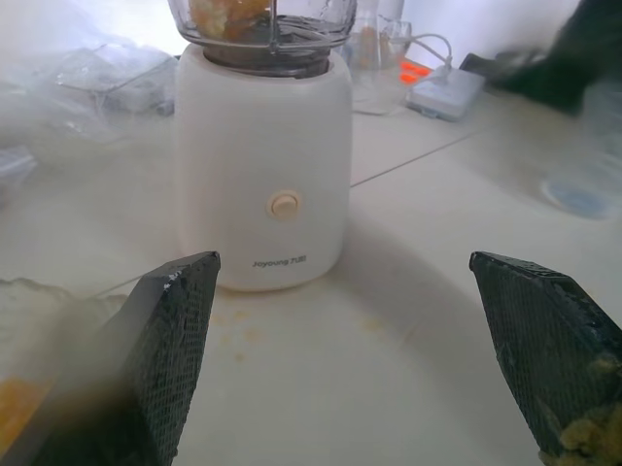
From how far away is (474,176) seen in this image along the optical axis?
1.509 ft

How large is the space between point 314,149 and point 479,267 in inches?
5.88

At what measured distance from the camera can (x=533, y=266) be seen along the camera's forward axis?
82 mm

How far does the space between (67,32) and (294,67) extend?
41.8cm

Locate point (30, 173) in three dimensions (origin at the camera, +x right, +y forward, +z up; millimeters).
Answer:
(-250, 339, 53)

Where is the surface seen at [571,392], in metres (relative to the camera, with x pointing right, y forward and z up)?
(0.045, 0.064, -0.028)

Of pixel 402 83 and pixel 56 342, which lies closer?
pixel 56 342

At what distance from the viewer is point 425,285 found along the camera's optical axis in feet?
0.993

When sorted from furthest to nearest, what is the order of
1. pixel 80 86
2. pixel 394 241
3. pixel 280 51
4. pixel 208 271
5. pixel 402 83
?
pixel 402 83 > pixel 80 86 > pixel 394 241 > pixel 280 51 > pixel 208 271

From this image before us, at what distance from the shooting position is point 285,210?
238mm

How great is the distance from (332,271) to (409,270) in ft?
0.213

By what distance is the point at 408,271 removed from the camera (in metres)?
0.315

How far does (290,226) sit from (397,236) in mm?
140

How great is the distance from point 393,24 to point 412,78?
14.9cm

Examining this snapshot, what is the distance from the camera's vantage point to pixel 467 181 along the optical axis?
1.468ft

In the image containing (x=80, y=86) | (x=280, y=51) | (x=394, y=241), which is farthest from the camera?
(x=80, y=86)

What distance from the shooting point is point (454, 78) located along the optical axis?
2.219ft

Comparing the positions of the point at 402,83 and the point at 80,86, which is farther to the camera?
the point at 402,83

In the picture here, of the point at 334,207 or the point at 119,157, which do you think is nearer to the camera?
the point at 334,207

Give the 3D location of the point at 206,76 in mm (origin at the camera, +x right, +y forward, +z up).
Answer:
(-59, 218, 89)

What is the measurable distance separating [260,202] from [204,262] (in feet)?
0.478

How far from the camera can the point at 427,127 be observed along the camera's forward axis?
55.4 centimetres

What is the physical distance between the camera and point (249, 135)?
218mm
